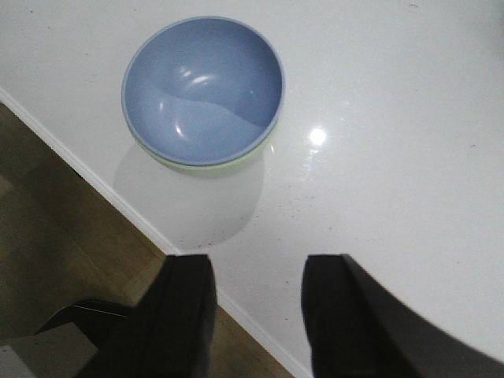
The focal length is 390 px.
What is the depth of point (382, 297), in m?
0.086
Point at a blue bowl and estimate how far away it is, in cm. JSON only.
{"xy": [203, 82], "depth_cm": 37.6}
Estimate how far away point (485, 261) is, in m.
0.332
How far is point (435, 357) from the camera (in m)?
0.068
